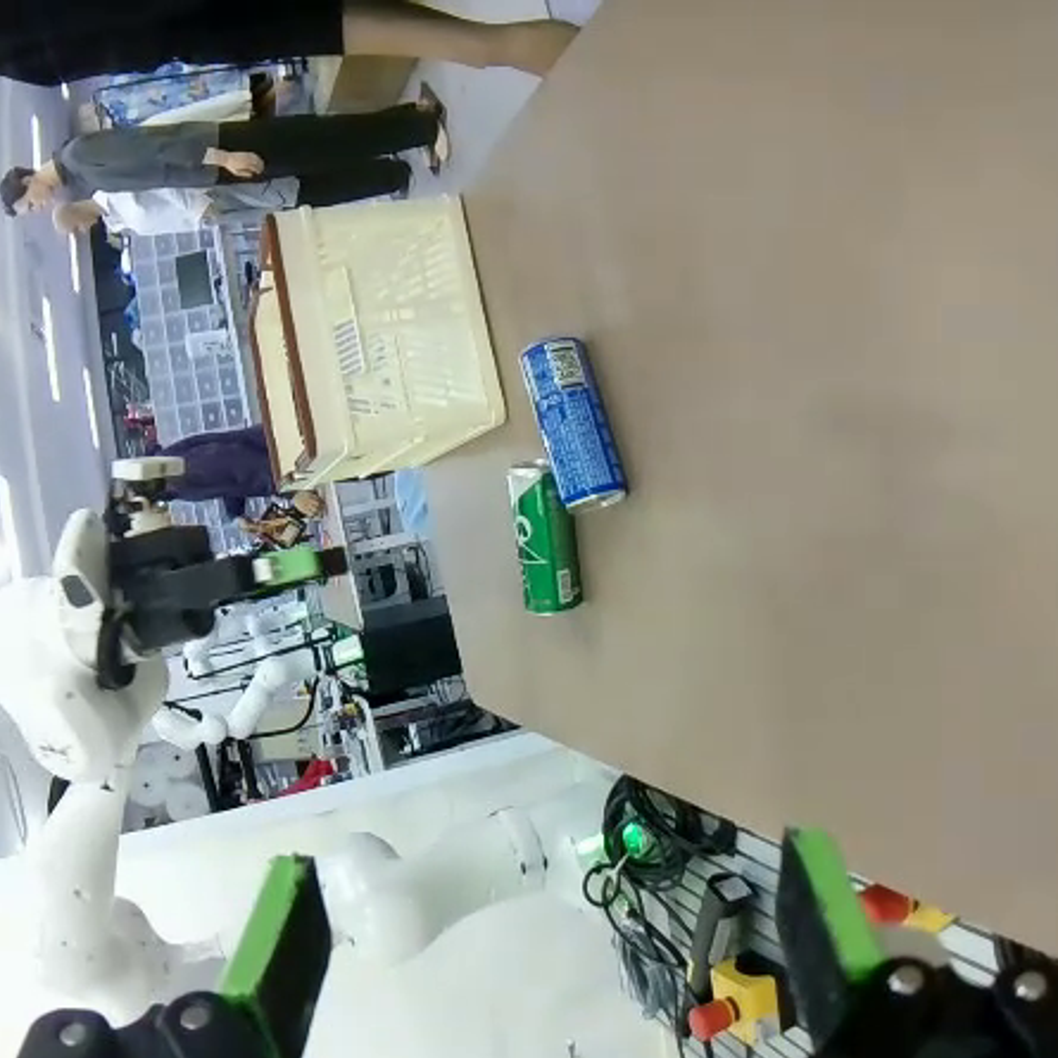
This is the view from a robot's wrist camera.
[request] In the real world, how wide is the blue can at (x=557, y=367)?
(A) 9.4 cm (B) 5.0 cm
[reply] (B) 5.0 cm
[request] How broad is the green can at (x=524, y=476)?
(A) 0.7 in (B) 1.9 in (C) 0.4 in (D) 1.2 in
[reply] (B) 1.9 in
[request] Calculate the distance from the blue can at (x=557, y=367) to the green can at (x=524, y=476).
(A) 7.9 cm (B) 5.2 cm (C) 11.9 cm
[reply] (C) 11.9 cm
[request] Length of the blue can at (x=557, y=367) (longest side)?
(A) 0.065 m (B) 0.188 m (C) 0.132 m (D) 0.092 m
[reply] (C) 0.132 m
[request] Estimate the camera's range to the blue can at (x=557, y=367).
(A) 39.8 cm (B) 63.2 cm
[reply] (B) 63.2 cm
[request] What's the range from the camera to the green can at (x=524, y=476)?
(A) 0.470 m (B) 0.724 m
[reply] (B) 0.724 m
